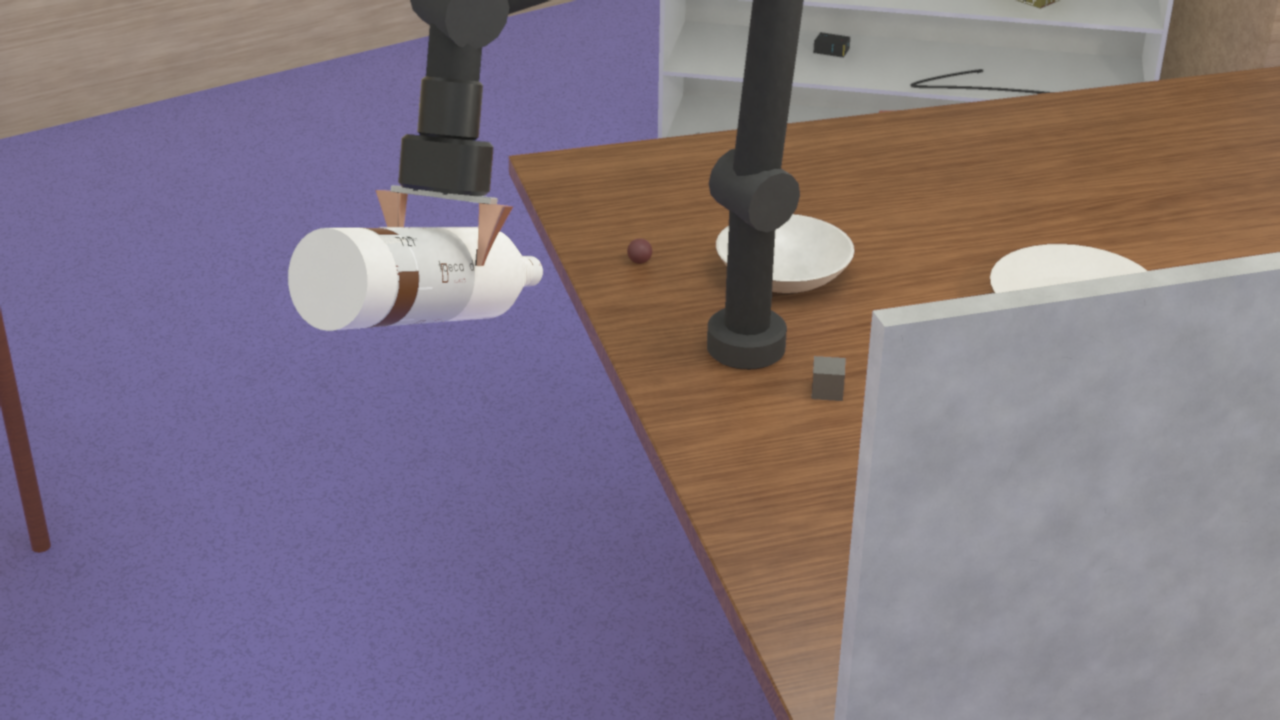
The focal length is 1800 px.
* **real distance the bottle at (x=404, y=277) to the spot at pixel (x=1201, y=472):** 0.68 m
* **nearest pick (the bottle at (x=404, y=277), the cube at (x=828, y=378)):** the bottle
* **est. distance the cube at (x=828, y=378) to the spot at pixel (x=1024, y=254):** 0.38 m
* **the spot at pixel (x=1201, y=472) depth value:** 1.29 m
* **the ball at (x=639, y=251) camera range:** 2.10 m
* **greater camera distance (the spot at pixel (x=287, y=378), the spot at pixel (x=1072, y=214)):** the spot at pixel (x=287, y=378)
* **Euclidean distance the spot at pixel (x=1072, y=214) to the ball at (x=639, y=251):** 0.56 m
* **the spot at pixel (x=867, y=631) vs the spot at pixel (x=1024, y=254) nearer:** the spot at pixel (x=867, y=631)
